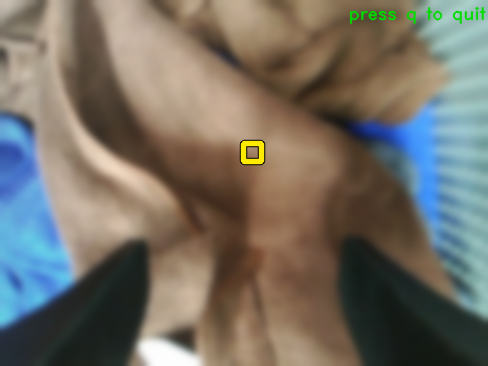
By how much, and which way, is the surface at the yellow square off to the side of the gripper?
0.5 cm to the right.

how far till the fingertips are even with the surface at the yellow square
6.3 cm.

